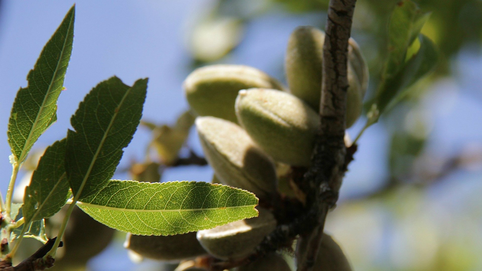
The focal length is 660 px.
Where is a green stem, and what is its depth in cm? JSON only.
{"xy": [62, 229], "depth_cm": 21.8}
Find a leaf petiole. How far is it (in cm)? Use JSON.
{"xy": [11, 189], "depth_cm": 22.1}
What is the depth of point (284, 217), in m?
0.275
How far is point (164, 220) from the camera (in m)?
0.229
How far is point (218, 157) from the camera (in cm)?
27.5
